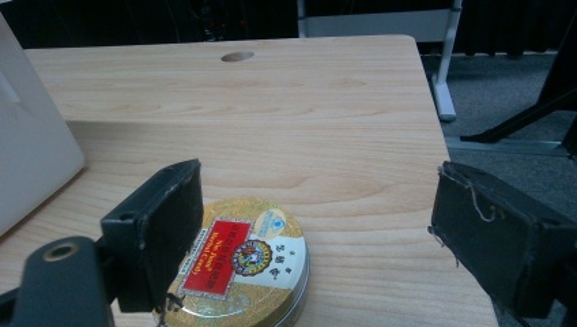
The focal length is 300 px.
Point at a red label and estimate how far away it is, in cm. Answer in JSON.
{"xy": [208, 277], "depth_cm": 12.2}
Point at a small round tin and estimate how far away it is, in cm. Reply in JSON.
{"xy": [238, 285], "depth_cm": 11.8}
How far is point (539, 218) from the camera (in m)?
0.062
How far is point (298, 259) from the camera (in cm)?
12.4
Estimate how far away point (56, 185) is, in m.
0.211
